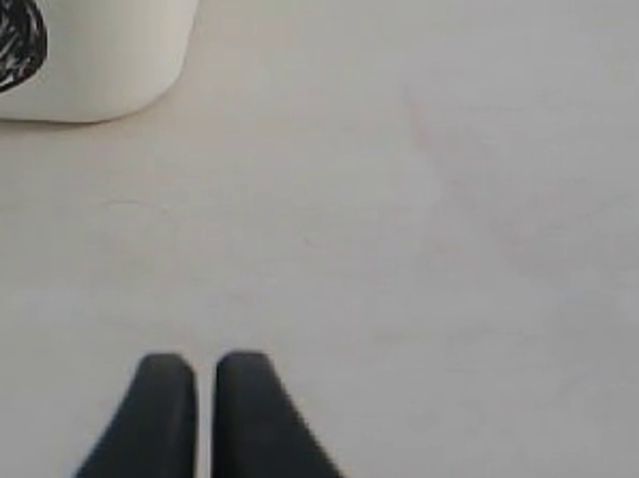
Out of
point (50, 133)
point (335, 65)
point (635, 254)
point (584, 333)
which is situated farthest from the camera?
point (335, 65)

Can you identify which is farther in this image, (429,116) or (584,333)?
(429,116)

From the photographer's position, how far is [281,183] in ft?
1.452

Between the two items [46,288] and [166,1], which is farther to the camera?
[166,1]

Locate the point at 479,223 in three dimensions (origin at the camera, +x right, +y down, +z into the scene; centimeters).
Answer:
(6.3, -0.6, 42.8)

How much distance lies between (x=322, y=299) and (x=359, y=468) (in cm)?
7.4

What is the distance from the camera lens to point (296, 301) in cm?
38.8

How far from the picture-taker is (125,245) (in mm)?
407

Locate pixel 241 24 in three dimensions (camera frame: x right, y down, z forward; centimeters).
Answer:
(-4.1, -11.3, 54.7)

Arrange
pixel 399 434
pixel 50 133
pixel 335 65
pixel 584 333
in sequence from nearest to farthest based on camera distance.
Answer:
pixel 399 434
pixel 584 333
pixel 50 133
pixel 335 65

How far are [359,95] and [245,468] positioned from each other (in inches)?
16.37

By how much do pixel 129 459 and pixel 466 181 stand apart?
36.8 cm

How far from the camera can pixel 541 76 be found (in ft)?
1.697

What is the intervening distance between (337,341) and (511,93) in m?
0.187

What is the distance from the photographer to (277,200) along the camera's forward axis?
17.02 inches

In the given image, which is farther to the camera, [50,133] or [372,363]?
[50,133]

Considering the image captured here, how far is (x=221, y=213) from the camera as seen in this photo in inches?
16.72

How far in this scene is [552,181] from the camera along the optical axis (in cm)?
45.2

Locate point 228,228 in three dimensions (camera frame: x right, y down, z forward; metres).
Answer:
(-0.036, -0.004, 0.418)

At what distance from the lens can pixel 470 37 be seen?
1.787ft

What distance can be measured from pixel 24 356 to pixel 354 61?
0.238m

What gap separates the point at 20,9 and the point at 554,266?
233 mm

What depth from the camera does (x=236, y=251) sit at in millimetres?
407
